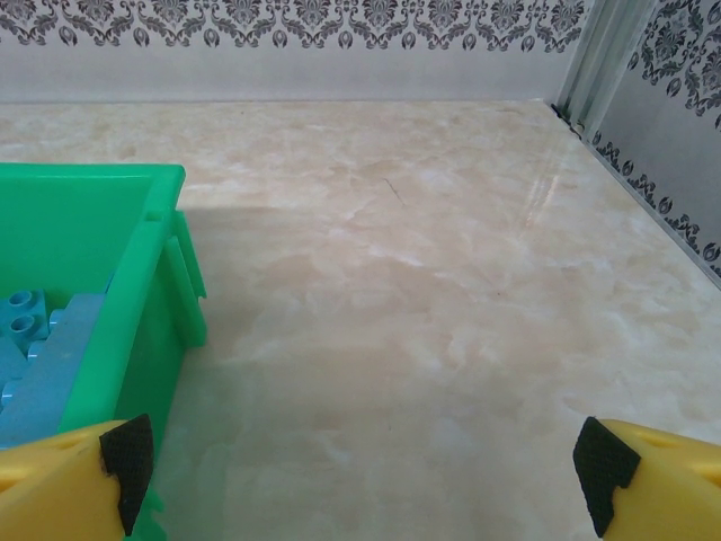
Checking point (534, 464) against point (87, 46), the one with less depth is point (534, 464).
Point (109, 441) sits 8.0 cm from the camera.
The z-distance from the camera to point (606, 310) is 24.7 cm.
